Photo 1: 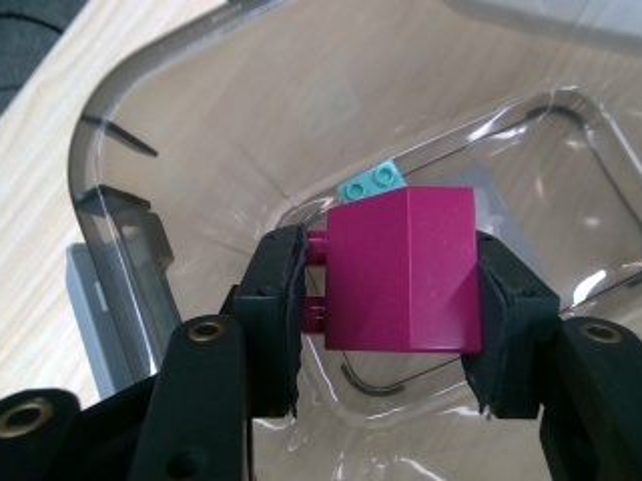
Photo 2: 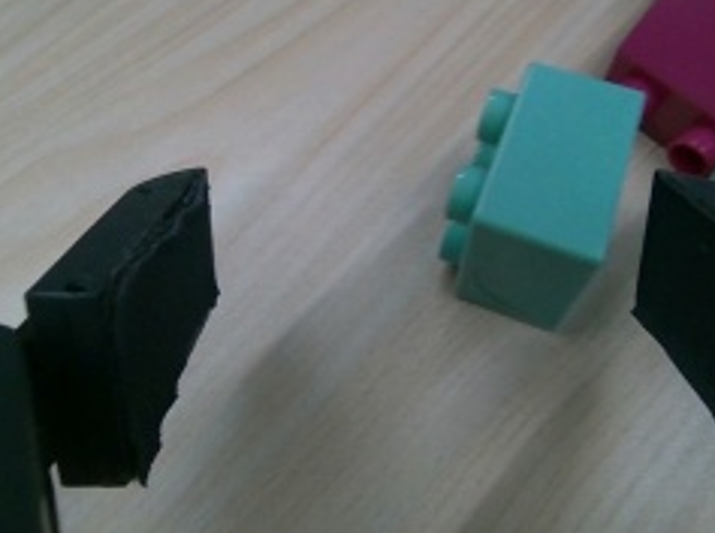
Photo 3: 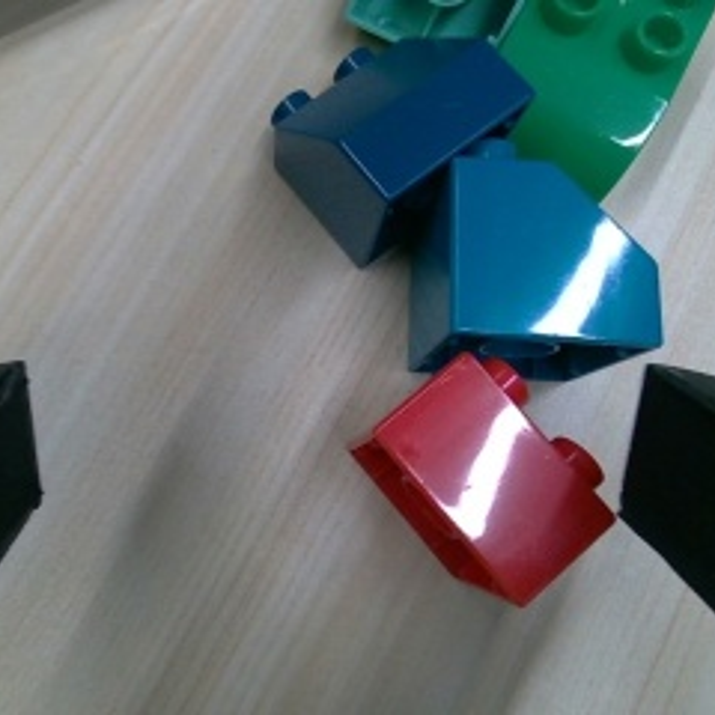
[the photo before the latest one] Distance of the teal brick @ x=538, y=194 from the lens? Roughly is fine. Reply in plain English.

The distance between the lens and the teal brick @ x=538, y=194 is 10 cm.

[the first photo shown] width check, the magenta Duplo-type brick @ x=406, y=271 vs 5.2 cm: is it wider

no

